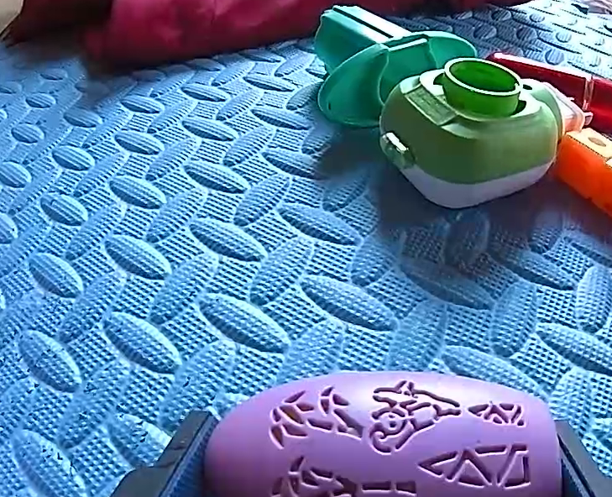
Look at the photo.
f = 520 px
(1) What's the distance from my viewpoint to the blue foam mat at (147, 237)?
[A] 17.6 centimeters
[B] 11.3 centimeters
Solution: [A]
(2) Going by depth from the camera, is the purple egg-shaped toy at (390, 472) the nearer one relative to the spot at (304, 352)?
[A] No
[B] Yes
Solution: [B]
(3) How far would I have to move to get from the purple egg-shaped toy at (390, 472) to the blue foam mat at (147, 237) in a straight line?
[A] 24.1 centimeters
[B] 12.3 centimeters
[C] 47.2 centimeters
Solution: [B]
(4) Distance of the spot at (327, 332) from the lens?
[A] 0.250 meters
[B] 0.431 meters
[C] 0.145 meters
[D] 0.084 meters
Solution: [C]
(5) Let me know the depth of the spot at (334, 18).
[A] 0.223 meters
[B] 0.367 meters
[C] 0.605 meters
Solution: [A]
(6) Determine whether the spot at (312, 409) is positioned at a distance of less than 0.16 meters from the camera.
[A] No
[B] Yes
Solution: [B]
